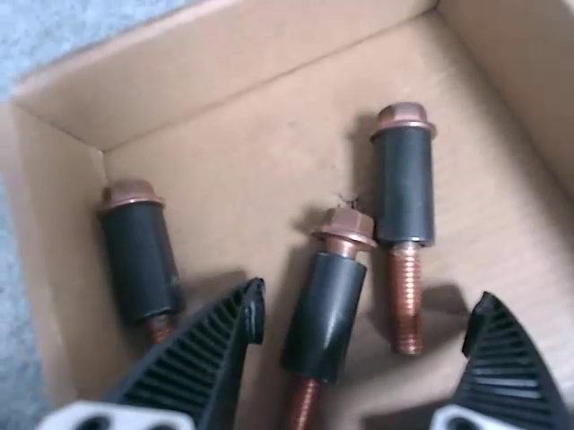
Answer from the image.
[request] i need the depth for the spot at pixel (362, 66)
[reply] 148 mm
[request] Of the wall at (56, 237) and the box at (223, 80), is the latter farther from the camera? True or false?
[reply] true
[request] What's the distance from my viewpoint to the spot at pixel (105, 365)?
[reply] 105 mm
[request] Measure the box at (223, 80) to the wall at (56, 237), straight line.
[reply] 73 mm
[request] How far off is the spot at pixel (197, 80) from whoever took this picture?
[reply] 135 mm
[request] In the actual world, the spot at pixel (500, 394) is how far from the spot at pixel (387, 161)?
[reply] 68 mm
